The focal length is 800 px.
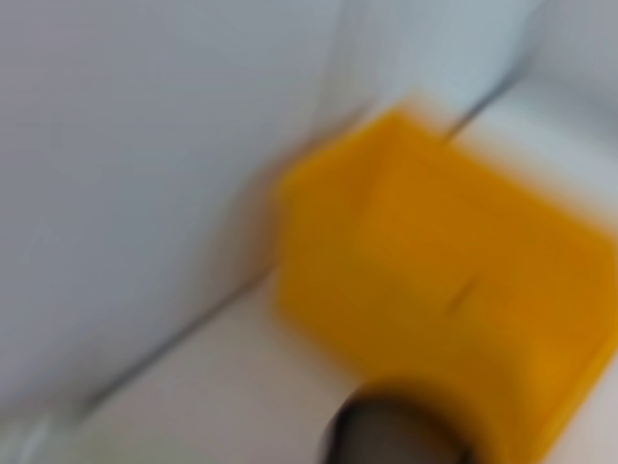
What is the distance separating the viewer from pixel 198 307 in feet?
1.965

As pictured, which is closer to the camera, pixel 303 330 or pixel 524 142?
pixel 303 330

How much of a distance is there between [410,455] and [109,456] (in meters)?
0.186

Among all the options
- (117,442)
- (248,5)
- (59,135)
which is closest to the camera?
(59,135)

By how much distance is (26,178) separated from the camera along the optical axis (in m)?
0.379

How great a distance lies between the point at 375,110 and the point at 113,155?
1.006 ft

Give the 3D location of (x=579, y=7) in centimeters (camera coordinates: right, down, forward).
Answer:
(28.0, -23.4, 82.6)

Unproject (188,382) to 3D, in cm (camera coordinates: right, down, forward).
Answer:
(-8.4, 10.5, 56.1)

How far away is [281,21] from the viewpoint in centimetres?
48.2

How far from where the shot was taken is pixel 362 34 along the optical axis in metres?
0.582

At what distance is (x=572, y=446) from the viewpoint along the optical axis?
581mm

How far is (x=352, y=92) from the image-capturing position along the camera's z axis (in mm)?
619

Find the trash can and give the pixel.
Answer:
[452,292]

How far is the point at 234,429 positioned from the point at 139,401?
0.066m

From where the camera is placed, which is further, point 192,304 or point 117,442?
point 192,304

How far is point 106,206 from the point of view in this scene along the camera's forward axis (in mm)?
446

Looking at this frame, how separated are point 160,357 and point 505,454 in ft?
0.812

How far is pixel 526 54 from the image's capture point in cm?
90.0
